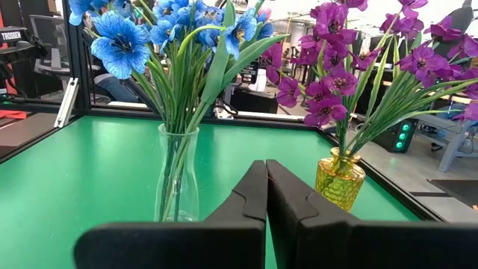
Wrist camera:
If a gradient fades the image to black at its top edge, which of the magenta flower at (x=289, y=93) or the yellow vase at (x=340, y=175) would be dimmed more?
Options: the magenta flower | the yellow vase
the magenta flower
If the yellow vase at (x=340, y=175) were put where the magenta flower at (x=289, y=93) is and the magenta flower at (x=289, y=93) where the yellow vase at (x=340, y=175) is, would the magenta flower at (x=289, y=93) be moving toward the camera?
Options: yes | no
no
If the yellow vase at (x=340, y=175) were slid sideways to the farther side edge of the photo, which edge would it reach, left or right?
Options: left | right
left
With col = int(2 * x / width), which index would the yellow vase at (x=340, y=175) get, column 0 or column 1?
Options: column 1 | column 0
column 1
